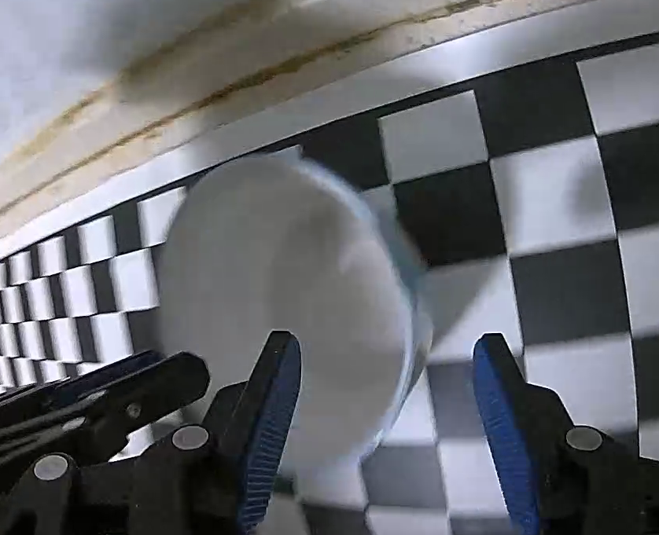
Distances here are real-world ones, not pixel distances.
the spot at pixel (68, 285) to the spot at pixel (193, 23) dist: 0.26 meters
camera-to-spot at pixel (68, 285) distance: 0.35 meters
the spot at pixel (223, 526) vs the spot at pixel (449, 514) nearer: the spot at pixel (223, 526)
the spot at pixel (68, 21) or the spot at pixel (403, 456) nearer camera: the spot at pixel (68, 21)
farther from viewpoint the spot at pixel (193, 23) vs the spot at pixel (584, 229): the spot at pixel (193, 23)
